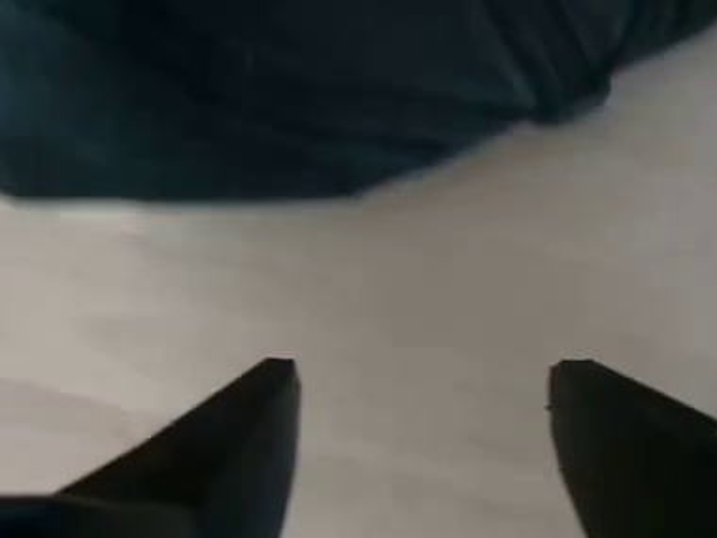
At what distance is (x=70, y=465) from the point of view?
18.0 centimetres

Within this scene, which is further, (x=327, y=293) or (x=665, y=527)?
(x=327, y=293)

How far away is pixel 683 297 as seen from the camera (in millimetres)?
143

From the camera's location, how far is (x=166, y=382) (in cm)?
16.9

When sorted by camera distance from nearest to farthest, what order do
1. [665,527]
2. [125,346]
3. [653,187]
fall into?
[665,527] → [653,187] → [125,346]

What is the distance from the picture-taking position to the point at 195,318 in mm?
163

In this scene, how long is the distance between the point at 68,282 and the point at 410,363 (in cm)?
9.4

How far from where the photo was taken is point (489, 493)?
163 mm

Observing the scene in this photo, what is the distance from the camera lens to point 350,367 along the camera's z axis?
16.0 cm

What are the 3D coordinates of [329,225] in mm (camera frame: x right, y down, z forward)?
(-7, -11, 152)

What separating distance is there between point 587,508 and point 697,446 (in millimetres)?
27

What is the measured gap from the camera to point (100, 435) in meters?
0.176

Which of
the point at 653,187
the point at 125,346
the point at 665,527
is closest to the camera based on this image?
the point at 665,527

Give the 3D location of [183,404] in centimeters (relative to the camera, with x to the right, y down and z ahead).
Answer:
(-4.8, 3.7, 17.0)

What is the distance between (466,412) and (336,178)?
0.068 metres

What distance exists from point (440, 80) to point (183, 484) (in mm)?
110

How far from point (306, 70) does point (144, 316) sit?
0.253ft

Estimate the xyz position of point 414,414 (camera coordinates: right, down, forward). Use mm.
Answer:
(15, 38, 161)

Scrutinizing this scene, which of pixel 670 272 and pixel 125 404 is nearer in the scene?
pixel 670 272

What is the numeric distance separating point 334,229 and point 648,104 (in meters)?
0.077

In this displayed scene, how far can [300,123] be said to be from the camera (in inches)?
5.87

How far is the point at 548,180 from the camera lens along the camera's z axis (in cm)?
14.2

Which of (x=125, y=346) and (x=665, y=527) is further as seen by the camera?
(x=125, y=346)
